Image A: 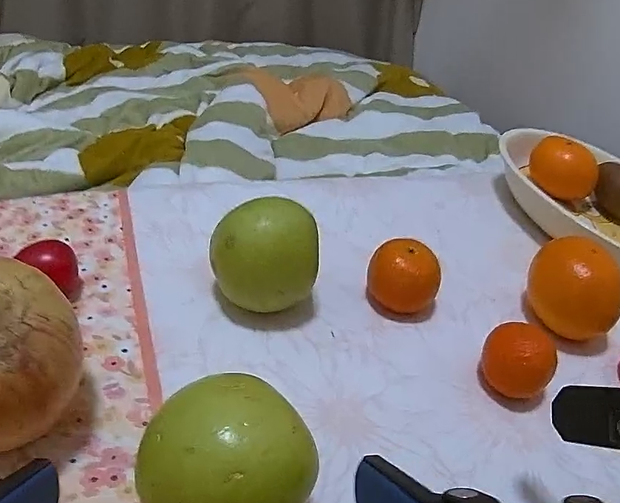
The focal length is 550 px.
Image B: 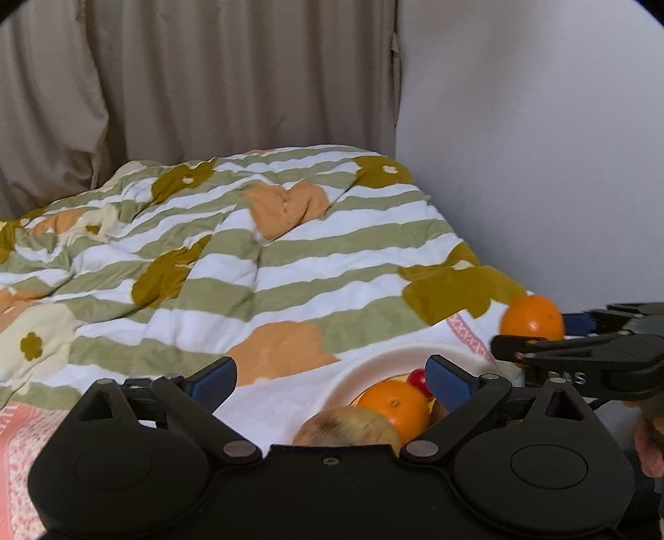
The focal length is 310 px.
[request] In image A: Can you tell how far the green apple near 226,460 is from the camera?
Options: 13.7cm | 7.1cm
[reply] 13.7cm
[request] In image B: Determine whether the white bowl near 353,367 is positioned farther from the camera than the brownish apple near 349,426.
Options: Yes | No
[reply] Yes
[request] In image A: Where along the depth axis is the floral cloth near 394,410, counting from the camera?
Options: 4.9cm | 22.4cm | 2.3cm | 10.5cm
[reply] 22.4cm
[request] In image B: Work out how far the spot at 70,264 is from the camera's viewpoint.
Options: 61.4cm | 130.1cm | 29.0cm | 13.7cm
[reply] 61.4cm
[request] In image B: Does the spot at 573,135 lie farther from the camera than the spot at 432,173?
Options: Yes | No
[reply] No
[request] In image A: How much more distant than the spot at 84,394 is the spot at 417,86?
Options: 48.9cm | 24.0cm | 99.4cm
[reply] 99.4cm
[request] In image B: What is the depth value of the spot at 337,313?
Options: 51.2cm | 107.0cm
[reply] 51.2cm
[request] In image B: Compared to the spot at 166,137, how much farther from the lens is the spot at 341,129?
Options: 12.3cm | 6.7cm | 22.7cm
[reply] 22.7cm
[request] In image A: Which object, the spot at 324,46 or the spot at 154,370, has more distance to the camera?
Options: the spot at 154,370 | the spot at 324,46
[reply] the spot at 324,46
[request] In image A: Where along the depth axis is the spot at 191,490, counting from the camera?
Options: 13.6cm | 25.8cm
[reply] 13.6cm
